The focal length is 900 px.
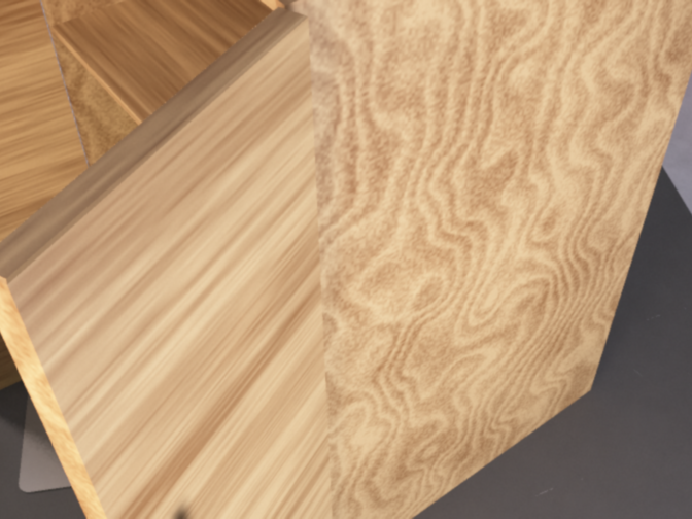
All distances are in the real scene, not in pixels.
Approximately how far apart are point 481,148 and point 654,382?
467mm

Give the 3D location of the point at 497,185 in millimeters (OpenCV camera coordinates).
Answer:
(90, -44, 532)

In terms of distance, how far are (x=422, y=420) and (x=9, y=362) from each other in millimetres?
415

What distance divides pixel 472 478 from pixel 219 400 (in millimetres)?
444

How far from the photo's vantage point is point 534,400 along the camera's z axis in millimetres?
785

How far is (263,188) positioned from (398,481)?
39.9 centimetres

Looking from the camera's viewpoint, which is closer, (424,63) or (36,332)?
(36,332)

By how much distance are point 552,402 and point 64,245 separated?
622 millimetres

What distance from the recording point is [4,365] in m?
0.85

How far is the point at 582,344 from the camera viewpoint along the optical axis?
0.78 meters

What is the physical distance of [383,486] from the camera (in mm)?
696

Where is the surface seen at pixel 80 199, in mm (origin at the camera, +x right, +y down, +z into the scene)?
(-81, -18, 280)

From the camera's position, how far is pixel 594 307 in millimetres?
741

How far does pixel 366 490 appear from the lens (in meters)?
0.68

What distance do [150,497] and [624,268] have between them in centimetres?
47.3

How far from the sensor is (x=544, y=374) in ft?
2.50

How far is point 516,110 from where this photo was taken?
19.55 inches

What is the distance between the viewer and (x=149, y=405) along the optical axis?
354 mm

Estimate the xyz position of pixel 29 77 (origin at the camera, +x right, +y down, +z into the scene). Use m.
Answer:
(-0.236, -0.135, 0.681)
